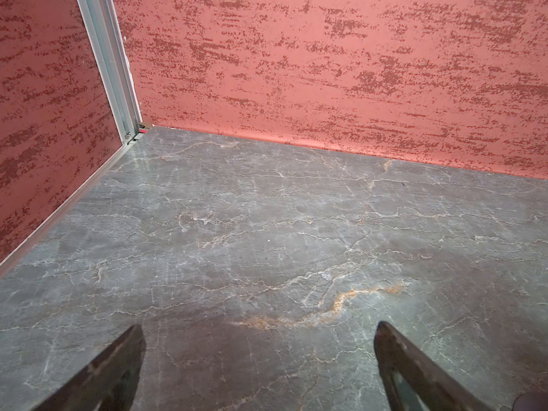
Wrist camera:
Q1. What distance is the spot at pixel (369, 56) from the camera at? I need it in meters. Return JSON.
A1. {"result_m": 0.361}

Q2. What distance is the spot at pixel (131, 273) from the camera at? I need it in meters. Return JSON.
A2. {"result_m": 0.211}

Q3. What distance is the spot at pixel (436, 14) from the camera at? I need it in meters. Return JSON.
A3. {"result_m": 0.325}

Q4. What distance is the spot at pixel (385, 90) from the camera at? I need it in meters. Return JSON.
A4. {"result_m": 0.390}

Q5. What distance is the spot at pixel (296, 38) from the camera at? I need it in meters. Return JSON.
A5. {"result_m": 0.349}

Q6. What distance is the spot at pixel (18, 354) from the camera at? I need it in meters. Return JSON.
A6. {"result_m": 0.156}

